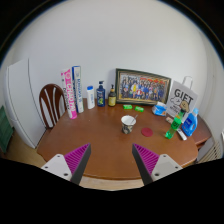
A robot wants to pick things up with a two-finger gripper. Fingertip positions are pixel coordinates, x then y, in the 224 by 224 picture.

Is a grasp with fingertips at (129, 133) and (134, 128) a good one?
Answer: No

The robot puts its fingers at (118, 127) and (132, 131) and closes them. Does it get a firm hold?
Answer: No

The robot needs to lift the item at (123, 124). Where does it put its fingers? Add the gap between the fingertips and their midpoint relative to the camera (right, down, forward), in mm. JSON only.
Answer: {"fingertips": [[120, 126], [133, 128]], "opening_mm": 84, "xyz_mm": [93, 99, 540]}

